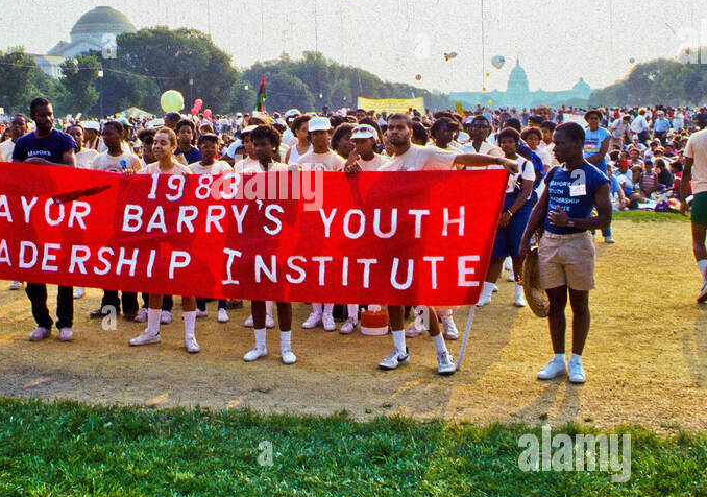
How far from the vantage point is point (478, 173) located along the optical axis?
6829 millimetres

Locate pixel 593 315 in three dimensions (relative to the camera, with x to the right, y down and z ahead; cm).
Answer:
(253, 71, 920)

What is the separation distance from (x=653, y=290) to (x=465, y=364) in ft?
13.6

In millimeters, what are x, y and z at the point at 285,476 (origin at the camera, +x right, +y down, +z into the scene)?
(-394, 1295, 4754)

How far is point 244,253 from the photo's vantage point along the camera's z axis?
723 cm

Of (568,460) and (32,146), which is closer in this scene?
(568,460)

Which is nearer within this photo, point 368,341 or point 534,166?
point 368,341

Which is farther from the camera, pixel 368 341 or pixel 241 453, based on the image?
pixel 368 341

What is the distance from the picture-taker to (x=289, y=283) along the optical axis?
282 inches

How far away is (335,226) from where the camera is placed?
7082 mm

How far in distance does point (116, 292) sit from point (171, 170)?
212 centimetres

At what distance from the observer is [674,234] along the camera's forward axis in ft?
50.6

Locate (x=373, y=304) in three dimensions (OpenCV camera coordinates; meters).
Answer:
(0.16, 0.47, 7.15)

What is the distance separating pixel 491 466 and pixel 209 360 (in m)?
3.22

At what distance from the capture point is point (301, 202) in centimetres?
715

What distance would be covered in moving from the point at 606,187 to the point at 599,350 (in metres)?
1.87

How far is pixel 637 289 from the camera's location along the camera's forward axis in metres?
10.6

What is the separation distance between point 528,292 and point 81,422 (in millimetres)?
3554

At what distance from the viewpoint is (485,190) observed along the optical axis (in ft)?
22.4

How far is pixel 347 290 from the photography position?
7.06 meters

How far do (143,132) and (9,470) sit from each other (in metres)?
5.49

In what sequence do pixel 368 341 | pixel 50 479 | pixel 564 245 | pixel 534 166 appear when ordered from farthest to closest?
pixel 534 166
pixel 368 341
pixel 564 245
pixel 50 479

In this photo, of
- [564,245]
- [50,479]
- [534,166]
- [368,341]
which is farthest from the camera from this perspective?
[534,166]
